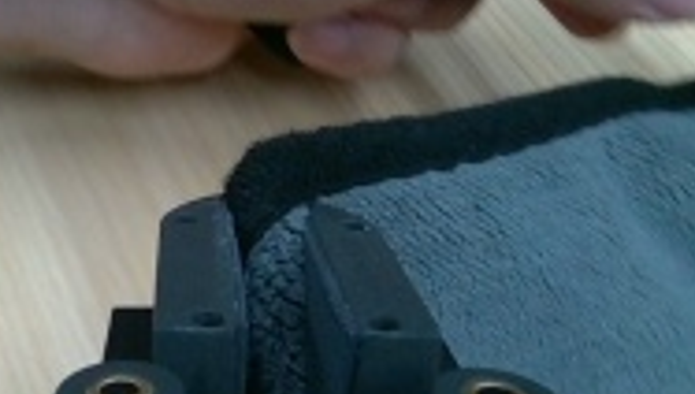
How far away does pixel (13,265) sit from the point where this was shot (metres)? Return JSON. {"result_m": 0.163}
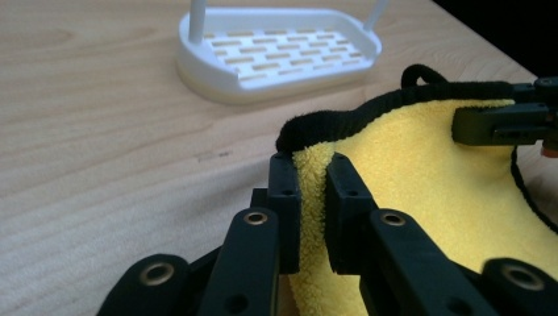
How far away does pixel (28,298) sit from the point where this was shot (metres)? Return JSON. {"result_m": 0.094}
